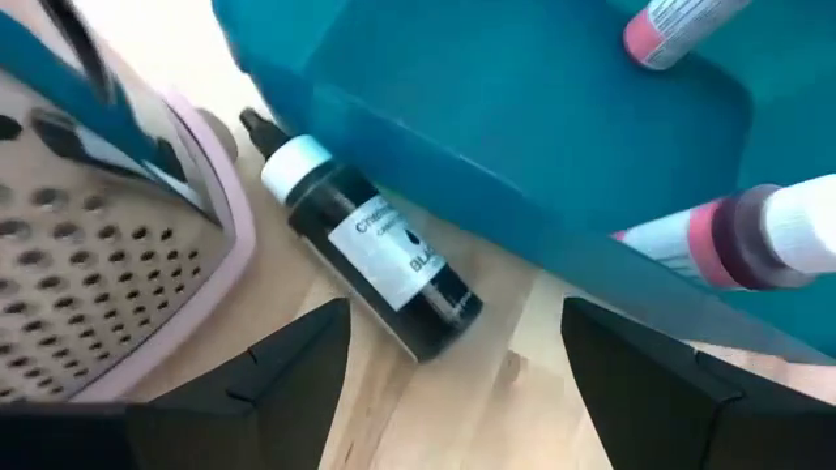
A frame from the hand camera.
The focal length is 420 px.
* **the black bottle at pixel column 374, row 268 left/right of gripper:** Left.
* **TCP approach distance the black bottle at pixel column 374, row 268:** 43 mm.
